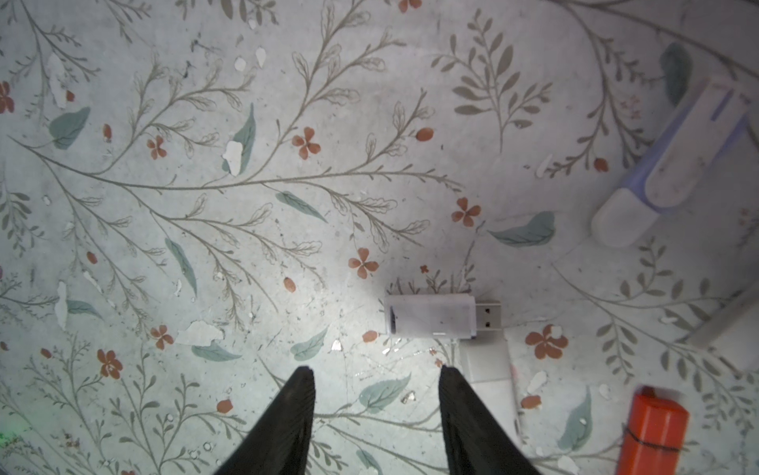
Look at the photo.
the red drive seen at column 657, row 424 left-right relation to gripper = Right.
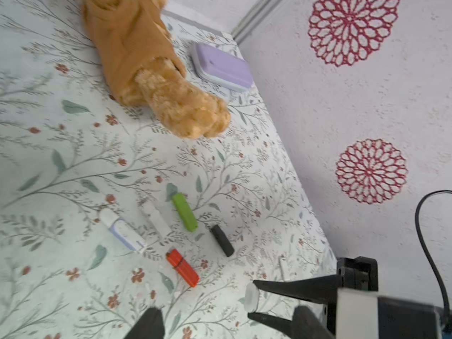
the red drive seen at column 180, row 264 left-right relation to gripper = Left.
